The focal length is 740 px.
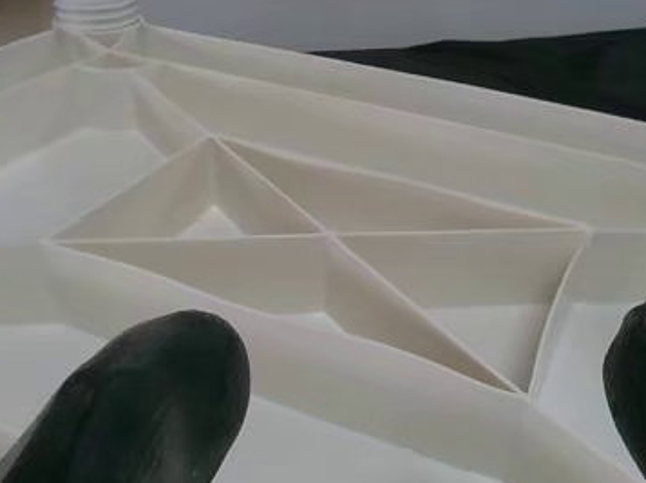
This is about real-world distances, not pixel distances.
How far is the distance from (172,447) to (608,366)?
0.059m

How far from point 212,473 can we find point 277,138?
0.777 feet

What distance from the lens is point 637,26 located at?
0.572m

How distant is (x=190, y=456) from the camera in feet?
0.266

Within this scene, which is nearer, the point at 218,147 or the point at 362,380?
the point at 362,380

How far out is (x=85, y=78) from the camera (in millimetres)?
340

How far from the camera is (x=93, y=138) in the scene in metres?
0.343

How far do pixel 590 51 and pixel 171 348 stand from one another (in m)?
0.444

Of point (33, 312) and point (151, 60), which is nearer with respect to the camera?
point (33, 312)

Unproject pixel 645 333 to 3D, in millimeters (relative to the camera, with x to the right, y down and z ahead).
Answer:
(39, 11, 86)

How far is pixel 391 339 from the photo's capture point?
20.7 centimetres

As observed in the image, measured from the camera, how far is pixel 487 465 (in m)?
0.183

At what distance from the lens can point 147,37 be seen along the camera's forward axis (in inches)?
14.01

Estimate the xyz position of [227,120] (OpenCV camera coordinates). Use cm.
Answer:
(-4.1, -5.2, 32.6)

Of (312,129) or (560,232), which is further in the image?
(312,129)

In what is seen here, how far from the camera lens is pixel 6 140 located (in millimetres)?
317

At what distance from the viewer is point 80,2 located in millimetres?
357

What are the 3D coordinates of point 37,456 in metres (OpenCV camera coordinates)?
(-0.025, 0.019, 0.063)

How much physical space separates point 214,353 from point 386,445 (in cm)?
11.3

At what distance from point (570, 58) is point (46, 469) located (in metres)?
0.454

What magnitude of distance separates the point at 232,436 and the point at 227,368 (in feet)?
0.034
